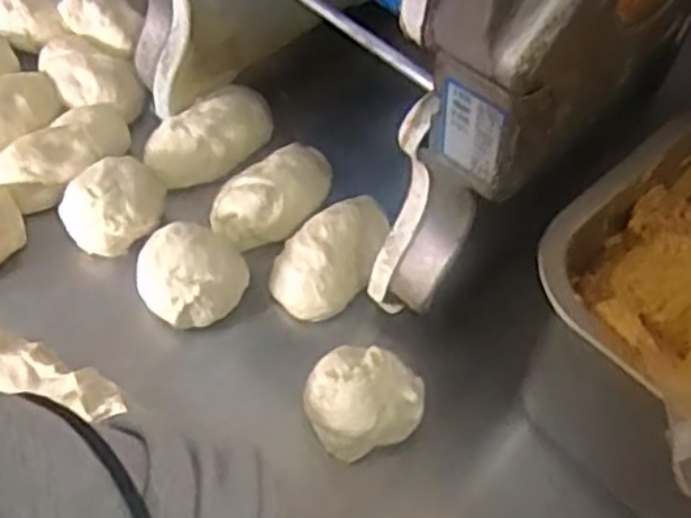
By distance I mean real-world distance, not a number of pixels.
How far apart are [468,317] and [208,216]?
195mm

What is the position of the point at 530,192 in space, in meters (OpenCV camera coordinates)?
(0.126, -0.045, 0.595)

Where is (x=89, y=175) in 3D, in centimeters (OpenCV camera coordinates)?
(-17.0, -5.5, 57.6)

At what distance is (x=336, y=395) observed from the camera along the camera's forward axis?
0.497m

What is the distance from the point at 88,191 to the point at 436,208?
0.231 meters

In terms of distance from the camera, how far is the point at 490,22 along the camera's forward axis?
349mm

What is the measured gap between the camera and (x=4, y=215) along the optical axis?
56.9 centimetres

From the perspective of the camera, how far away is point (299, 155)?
2.044ft

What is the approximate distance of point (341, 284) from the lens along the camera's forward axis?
0.568m

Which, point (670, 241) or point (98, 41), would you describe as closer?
point (670, 241)

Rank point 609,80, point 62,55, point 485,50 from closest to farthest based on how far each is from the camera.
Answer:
point 485,50 < point 609,80 < point 62,55

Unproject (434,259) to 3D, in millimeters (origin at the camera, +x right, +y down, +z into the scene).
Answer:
(52, 0, 516)

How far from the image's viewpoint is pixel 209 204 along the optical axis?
614 millimetres

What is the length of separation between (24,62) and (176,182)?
0.176 metres

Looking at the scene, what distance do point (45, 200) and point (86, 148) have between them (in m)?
0.046

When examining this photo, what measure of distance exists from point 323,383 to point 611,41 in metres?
0.240

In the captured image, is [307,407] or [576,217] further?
[307,407]

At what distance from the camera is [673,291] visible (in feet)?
1.505

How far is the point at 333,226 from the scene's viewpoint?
578 mm

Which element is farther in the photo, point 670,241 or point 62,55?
point 62,55

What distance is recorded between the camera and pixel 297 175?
607 millimetres

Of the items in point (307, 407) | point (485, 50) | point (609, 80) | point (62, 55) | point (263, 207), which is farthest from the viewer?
point (62, 55)
